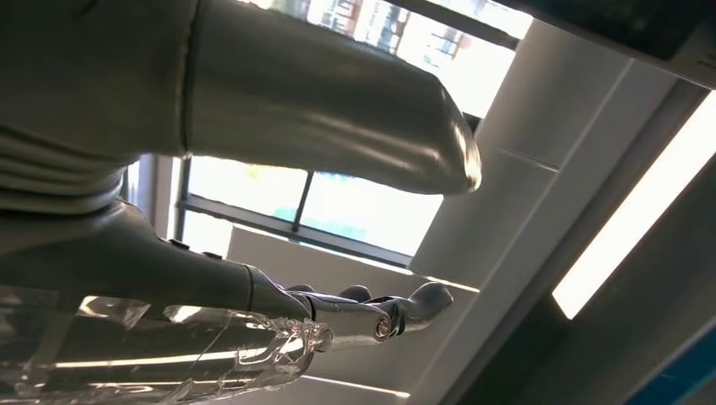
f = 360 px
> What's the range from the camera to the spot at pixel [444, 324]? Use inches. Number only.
93.8
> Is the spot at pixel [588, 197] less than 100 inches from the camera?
yes
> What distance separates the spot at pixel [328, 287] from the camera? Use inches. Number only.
89.8
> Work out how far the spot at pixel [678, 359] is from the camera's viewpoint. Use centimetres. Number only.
109.0
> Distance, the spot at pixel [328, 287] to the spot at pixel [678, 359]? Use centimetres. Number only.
165.5
